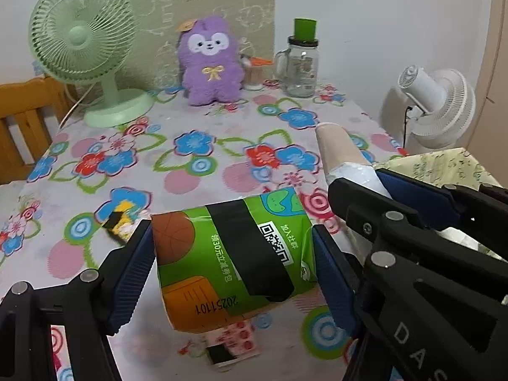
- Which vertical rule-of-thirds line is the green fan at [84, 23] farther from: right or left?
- right
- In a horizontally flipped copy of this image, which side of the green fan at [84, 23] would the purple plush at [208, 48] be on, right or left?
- left
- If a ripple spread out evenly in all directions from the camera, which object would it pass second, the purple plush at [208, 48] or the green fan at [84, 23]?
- the purple plush
